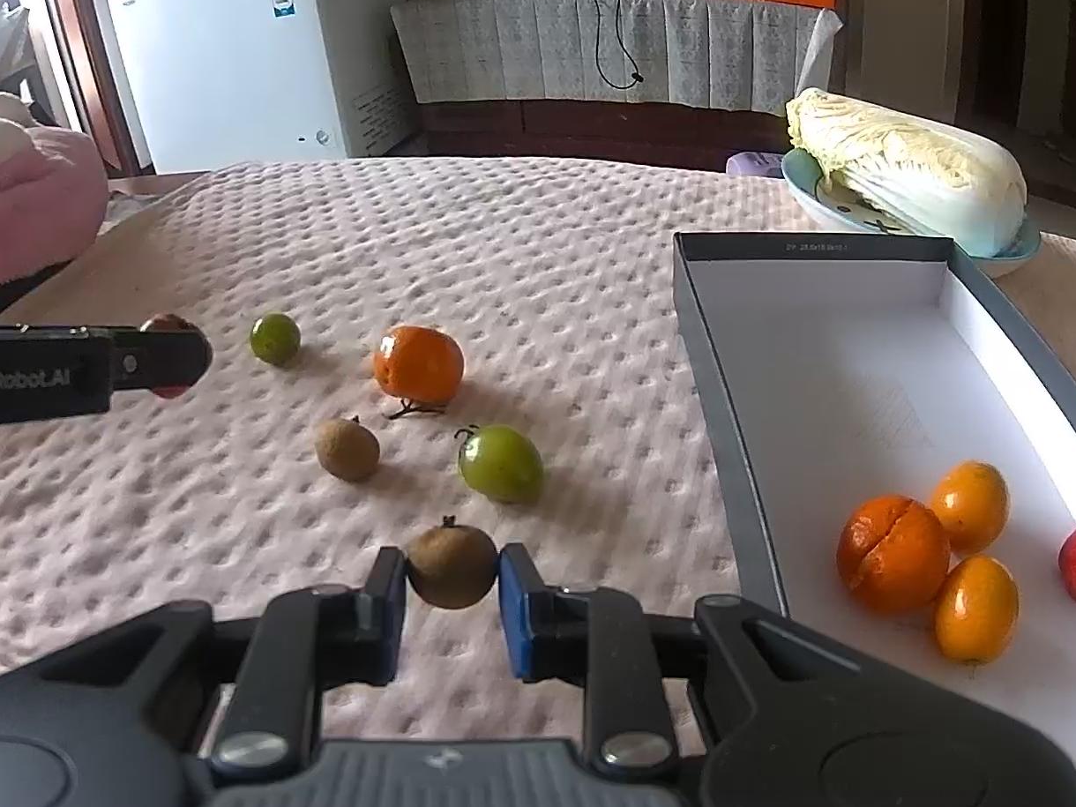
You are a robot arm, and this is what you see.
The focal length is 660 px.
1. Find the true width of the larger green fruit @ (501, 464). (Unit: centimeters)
3.2cm
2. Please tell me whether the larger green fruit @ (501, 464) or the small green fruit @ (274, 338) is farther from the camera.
the small green fruit
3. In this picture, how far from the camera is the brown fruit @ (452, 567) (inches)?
5.5in
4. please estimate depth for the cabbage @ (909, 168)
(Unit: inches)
12.9in
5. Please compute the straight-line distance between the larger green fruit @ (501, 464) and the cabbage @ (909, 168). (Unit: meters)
0.343m
